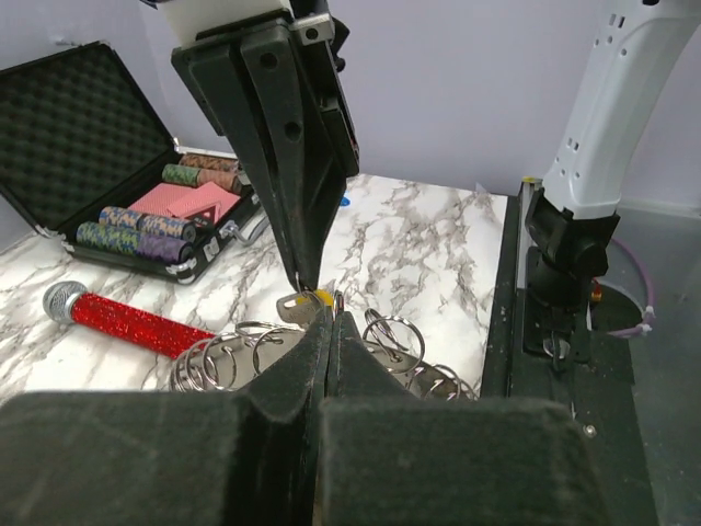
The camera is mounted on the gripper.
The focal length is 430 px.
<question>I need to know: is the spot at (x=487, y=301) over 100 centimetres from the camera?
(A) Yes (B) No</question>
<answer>B</answer>
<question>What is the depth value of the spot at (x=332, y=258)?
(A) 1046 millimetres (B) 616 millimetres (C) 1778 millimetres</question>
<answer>B</answer>
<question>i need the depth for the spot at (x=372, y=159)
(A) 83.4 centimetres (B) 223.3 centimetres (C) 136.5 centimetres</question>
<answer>A</answer>
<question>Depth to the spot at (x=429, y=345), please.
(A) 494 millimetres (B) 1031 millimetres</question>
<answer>A</answer>
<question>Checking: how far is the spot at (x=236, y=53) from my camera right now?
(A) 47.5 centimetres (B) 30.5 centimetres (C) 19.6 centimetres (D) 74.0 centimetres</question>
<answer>C</answer>
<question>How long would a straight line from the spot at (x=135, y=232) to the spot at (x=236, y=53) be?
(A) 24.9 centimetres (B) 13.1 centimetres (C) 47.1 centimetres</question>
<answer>C</answer>
